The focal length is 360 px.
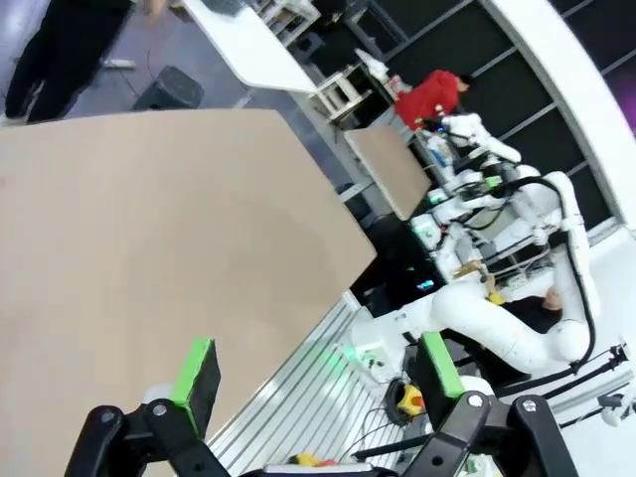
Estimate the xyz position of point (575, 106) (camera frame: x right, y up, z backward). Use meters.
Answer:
(3.065, 1.626, -3.246)

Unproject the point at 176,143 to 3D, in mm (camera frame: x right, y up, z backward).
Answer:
(-305, 220, -726)

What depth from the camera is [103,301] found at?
454 mm

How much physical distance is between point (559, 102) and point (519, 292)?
8.790 ft

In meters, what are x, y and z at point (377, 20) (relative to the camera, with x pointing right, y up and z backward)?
(0.775, 2.850, -3.930)

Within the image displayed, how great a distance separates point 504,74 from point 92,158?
441.9cm

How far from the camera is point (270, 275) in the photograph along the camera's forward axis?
75.6 cm

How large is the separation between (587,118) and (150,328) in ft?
15.461

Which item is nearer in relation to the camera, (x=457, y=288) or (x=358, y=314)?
(x=457, y=288)

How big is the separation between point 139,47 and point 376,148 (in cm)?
188.5

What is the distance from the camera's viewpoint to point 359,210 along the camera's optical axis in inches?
101.32

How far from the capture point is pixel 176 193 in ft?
2.173

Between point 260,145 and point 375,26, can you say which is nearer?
point 260,145

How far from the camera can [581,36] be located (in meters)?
2.887

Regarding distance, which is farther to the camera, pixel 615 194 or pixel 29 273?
pixel 615 194

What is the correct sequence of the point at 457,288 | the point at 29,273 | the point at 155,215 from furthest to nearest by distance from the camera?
the point at 457,288, the point at 155,215, the point at 29,273

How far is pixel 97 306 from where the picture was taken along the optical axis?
17.47 inches

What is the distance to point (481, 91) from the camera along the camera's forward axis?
12.344 ft

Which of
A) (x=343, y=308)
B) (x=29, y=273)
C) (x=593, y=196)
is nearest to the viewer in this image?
(x=29, y=273)

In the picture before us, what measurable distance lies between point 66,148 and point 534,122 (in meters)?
4.561

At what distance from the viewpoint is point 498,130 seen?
12.630ft

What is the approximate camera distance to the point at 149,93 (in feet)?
4.898

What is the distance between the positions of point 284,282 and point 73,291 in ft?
1.471
